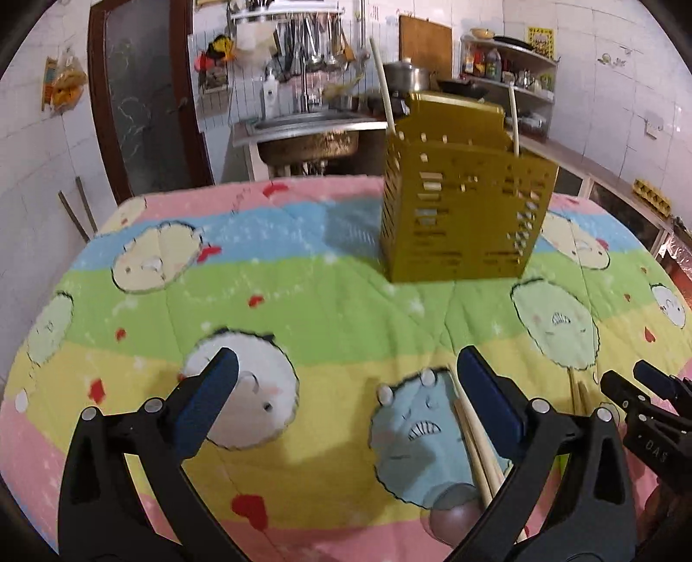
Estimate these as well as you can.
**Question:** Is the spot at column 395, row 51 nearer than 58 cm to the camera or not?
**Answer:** no

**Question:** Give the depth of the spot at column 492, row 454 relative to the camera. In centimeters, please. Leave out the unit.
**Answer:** 11.9

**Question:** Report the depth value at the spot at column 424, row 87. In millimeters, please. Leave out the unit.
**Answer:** 1050

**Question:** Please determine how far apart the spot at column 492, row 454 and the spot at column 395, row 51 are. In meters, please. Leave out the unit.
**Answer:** 1.833

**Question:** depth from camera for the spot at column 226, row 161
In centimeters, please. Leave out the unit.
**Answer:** 129.9

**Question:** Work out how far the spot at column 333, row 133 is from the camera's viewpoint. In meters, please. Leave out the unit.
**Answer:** 0.970

